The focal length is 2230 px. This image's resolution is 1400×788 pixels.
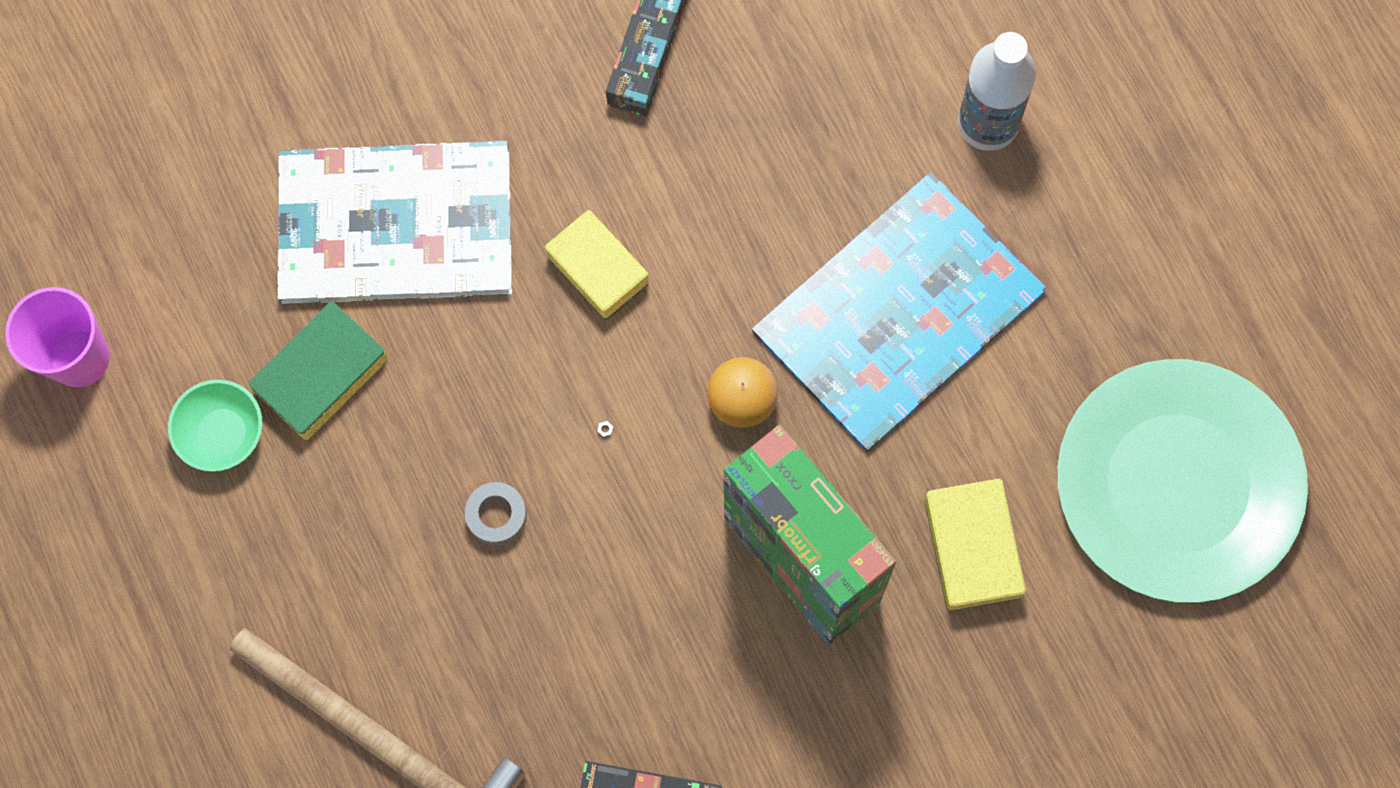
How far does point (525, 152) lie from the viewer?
2233 millimetres

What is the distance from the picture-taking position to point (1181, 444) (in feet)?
7.028

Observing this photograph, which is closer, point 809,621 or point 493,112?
point 809,621

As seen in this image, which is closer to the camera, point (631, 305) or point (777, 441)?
point (777, 441)

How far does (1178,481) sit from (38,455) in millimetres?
1098

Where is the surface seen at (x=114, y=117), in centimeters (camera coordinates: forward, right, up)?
(224.9, -59.0, 27.8)

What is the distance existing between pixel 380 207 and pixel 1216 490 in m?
0.857

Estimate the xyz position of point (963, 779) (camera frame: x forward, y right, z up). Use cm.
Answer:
(206.8, 24.4, -35.7)

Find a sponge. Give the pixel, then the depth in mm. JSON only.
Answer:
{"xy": [974, 545], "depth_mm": 2090}

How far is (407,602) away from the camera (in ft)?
6.949

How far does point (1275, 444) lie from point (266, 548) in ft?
3.176

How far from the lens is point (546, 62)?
225.7 centimetres

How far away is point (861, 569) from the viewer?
1897mm

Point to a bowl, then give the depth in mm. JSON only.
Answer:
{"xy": [215, 425], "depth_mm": 2161}

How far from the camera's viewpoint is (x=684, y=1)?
225.6cm

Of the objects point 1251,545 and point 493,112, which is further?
point 493,112

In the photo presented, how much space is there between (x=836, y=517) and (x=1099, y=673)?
35.2 cm

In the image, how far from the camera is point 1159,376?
2.146m

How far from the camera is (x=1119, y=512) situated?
2126mm
